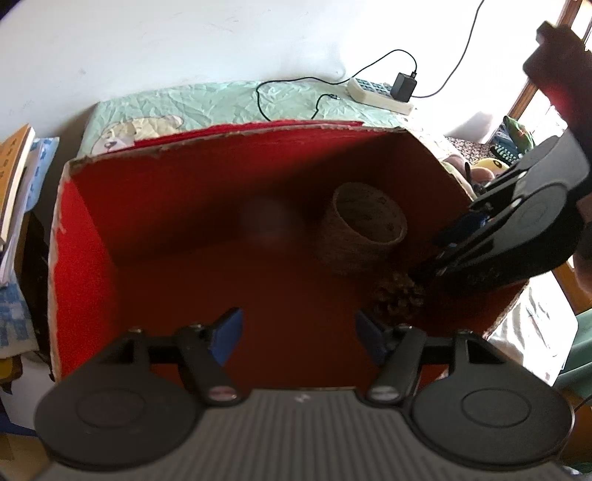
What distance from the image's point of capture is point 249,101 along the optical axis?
0.46 m

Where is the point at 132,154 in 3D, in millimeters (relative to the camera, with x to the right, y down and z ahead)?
(-109, -58, 143)

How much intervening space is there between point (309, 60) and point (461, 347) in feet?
2.16

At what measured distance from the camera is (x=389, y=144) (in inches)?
9.96

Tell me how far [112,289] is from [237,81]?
505 mm

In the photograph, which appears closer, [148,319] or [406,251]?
[148,319]

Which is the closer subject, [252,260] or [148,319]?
[148,319]

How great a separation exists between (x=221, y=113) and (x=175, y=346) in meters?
0.43

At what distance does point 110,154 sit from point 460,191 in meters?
0.27

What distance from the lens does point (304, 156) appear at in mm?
222

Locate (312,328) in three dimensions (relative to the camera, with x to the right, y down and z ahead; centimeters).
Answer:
(0.7, 7.5, 24.1)

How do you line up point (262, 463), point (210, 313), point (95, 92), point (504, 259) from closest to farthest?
point (262, 463), point (504, 259), point (210, 313), point (95, 92)

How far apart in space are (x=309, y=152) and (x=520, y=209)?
0.17 m

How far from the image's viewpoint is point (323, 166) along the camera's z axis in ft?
0.79

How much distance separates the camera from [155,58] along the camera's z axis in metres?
0.38

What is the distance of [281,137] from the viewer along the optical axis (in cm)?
19.3

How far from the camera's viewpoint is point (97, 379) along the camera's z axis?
0.166 ft

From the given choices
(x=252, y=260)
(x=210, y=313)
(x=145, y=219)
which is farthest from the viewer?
(x=252, y=260)

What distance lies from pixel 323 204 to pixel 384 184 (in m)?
0.07

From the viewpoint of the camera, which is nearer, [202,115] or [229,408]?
[229,408]

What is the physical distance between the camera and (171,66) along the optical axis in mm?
409

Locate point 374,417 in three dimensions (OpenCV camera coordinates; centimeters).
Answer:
(1.5, 3.8, 5.1)

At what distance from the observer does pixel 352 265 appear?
0.26 metres
